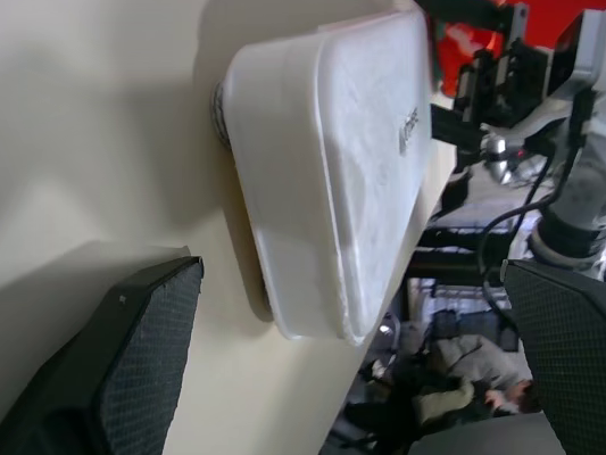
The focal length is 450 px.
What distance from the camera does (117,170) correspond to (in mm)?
100

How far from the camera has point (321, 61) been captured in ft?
0.344

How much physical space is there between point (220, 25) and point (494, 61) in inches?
9.27

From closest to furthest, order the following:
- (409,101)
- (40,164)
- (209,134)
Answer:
(40,164) → (209,134) → (409,101)

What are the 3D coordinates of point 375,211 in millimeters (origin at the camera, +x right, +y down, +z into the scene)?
(23, -5, 144)

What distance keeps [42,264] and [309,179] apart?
60 millimetres

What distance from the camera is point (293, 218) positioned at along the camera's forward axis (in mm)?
120

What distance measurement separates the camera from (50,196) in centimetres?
8.6

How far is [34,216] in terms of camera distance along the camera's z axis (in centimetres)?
8.3

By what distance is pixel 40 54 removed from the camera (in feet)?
0.273

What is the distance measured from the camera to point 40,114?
84mm

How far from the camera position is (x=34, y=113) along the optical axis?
0.271 ft

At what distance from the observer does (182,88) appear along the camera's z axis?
0.114 metres

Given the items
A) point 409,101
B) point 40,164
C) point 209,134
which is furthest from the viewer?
point 409,101

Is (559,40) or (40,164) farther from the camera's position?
(559,40)

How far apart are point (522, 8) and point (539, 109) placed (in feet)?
0.211

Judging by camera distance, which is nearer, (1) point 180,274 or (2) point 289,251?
(1) point 180,274

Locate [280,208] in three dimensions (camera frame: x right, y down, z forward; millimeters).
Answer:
(-6, -5, 120)

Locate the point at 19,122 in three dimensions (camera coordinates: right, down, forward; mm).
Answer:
(-50, -19, 80)

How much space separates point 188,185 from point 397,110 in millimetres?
99

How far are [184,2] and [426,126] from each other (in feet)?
0.609

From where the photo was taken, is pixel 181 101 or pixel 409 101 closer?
pixel 181 101
